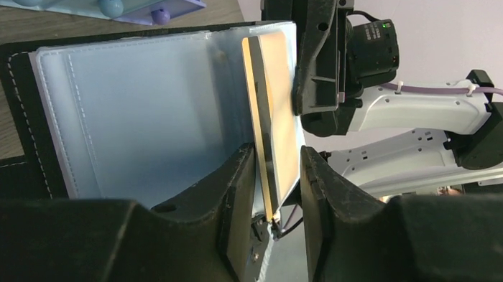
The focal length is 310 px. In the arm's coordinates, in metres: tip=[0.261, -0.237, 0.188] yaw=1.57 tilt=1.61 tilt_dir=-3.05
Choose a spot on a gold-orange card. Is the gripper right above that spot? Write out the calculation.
Gold-orange card: pixel (282, 102)
Spot straight below the gripper: (16, 214)
Offset right in the picture ≈ -0.004 m
Offset up in the picture ≈ 0.027 m
Picture right, in the arm's axes = (cos(yaw), sin(yaw)) = (cos(1.57), sin(1.57)) = (0.001, 1.000)
Picture up, in the arm's axes = (-sin(yaw), cos(yaw)) = (-1.000, 0.001)
Move = offset right * picture right + offset up * picture up = -0.004 * (0.001, 1.000) + 0.027 * (-1.000, 0.001) = (-0.027, -0.004) m
New position = tip + move = (0.261, -0.237) + (-0.027, -0.004) = (0.234, -0.241) m
Distance to move = sqrt((-0.027)^2 + (-0.004)^2) = 0.027 m
Lined up (within 0.02 m)? 0.027 >= 0.02, so no
